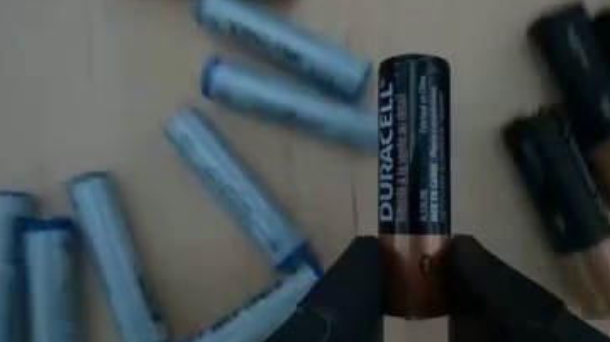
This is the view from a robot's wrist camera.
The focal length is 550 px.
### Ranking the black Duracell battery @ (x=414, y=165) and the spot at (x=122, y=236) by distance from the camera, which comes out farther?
The spot at (x=122, y=236) is more distant.

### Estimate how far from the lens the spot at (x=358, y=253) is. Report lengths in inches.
About 3.8 inches from the camera.

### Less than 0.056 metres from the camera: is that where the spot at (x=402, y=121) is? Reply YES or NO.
NO

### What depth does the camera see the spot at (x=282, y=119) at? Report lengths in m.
About 0.132 metres from the camera.

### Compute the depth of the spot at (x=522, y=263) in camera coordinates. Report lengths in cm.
It's roughly 12.7 centimetres from the lens.

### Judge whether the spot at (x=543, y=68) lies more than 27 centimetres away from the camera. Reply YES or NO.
NO

